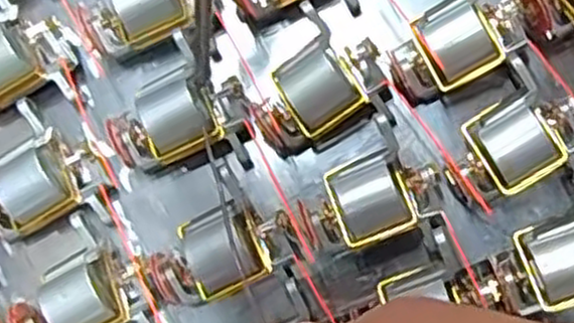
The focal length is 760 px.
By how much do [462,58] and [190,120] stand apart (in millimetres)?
64

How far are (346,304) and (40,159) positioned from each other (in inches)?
3.08

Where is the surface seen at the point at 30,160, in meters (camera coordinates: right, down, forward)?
(-0.059, 0.000, 0.179)

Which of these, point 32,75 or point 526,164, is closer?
point 526,164

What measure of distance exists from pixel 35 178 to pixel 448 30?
0.330 ft

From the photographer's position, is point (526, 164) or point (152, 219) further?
point (152, 219)

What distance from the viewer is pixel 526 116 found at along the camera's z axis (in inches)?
6.60

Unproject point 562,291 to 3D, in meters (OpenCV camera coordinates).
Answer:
(0.060, 0.028, 0.164)

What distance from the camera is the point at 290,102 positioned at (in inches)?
6.92

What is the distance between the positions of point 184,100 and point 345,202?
0.144 feet

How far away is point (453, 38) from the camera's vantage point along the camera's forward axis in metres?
0.172

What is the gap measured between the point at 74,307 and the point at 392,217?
0.074m

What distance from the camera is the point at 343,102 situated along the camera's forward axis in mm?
173

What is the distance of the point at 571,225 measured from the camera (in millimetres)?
164

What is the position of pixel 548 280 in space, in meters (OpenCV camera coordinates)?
(0.058, 0.026, 0.165)

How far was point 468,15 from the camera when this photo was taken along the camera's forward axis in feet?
0.562

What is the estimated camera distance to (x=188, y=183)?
0.186m

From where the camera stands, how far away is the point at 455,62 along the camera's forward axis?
0.172 m

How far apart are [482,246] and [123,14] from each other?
0.334ft

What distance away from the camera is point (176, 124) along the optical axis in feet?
0.582
